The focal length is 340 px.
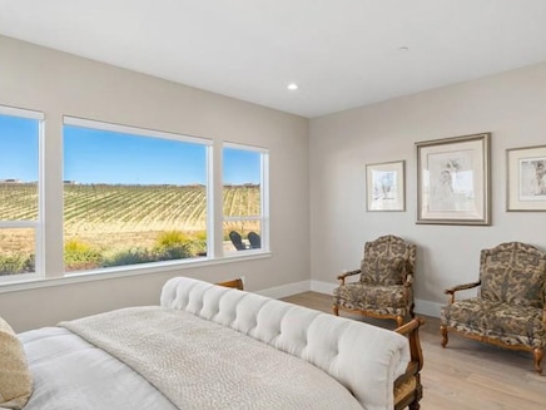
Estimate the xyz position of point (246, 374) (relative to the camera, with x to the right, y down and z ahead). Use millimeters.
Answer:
(-112, 714, 1422)

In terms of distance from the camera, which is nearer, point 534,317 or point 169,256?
point 534,317

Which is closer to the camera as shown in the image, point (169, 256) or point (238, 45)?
point (238, 45)

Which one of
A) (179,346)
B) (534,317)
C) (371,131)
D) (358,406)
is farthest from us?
(371,131)

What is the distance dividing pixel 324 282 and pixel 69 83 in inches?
170

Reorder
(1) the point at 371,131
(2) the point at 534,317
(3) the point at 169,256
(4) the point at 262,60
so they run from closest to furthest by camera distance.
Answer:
1. (2) the point at 534,317
2. (4) the point at 262,60
3. (3) the point at 169,256
4. (1) the point at 371,131

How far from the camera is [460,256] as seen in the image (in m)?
4.13

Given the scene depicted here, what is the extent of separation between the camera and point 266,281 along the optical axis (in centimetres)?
511

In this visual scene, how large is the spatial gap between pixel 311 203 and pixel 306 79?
230cm

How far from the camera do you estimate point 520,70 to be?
373 centimetres

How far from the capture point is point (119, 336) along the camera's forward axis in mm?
1872

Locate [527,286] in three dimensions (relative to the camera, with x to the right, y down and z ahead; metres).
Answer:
(2.52, 0.81, 3.32)

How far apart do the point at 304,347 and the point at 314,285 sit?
4.14 meters

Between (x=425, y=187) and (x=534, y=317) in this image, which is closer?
(x=534, y=317)

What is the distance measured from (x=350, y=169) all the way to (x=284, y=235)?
4.71 ft

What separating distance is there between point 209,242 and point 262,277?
102 cm

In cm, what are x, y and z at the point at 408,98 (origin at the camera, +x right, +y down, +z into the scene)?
(183, -142, 463)

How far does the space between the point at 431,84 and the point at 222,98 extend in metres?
2.66

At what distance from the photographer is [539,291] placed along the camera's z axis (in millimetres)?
3273

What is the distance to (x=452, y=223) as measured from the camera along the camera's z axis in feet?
13.7

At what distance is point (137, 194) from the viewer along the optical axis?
159 inches

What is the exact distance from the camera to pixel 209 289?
2.35m

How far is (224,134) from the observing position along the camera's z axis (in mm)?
4705
